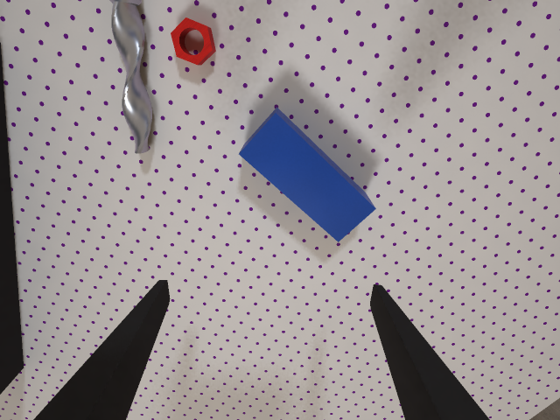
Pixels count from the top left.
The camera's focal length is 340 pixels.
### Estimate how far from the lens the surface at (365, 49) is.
Approx. 15.2 centimeters.

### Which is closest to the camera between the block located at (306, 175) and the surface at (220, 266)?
The block located at (306, 175).

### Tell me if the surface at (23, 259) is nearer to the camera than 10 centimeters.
No.

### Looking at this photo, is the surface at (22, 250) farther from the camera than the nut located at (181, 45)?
Yes.

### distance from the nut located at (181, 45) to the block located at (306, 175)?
Approx. 7.8 centimeters.

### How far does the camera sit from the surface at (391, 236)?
Approx. 18.8 centimeters.

